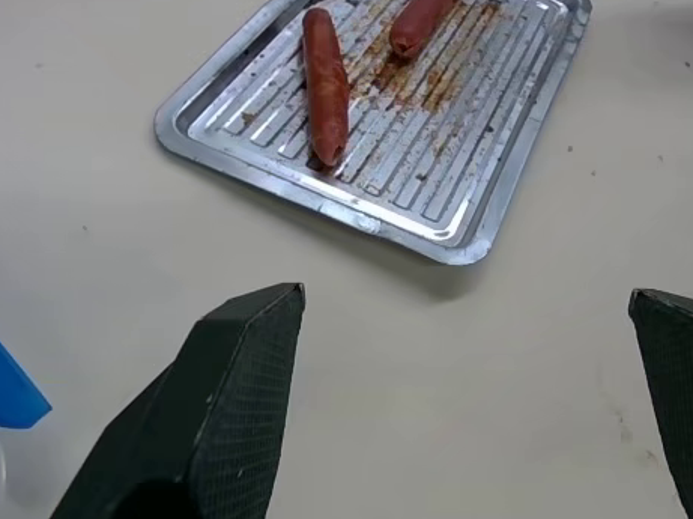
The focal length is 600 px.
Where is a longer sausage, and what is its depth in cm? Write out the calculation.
Position in the image: (326, 84)
Edges: (306, 90), (349, 86)
Size in pixels = √((349 − 306)² + (90 − 86)²) = 43 px
Real size ≈ 1.8 cm
Distance from the camera = focal length × real size ÷ size in pixels = 600 × 1.8 ÷ 43 = 25.1 cm
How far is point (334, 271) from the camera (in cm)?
20.9
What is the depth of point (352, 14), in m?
0.28
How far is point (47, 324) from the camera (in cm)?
18.0
